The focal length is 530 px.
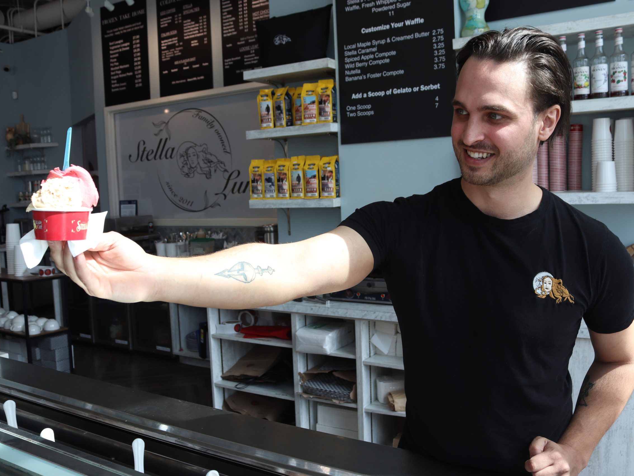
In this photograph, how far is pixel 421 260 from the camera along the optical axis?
4.01 feet

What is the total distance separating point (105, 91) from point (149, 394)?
16.8 feet

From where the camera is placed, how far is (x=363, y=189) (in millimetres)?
3068

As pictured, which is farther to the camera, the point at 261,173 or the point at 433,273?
the point at 261,173

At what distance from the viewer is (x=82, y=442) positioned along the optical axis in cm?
124

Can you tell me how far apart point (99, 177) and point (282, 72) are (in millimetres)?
3633

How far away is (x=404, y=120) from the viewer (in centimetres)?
291

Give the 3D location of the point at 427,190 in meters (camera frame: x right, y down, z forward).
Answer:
(0.60, -0.26, 2.90)

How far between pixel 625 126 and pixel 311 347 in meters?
1.83

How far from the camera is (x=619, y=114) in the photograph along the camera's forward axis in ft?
8.35

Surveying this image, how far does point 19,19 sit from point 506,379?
824cm

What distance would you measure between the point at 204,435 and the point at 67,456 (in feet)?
0.91

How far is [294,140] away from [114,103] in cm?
316

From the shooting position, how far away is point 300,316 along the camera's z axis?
2.91 metres

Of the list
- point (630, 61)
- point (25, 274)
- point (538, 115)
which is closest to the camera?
point (538, 115)

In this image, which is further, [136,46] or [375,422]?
[136,46]

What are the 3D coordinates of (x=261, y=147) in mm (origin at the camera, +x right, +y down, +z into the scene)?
(-502, -813, 4758)

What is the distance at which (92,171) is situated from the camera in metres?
6.59

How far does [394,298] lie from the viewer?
4.18ft

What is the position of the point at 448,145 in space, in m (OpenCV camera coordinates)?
(0.70, -0.49, 2.82)

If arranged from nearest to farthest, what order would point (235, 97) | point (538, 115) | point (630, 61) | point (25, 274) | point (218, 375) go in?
point (538, 115) → point (630, 61) → point (218, 375) → point (25, 274) → point (235, 97)

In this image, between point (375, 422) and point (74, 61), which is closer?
point (375, 422)

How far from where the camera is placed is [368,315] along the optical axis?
2633 mm
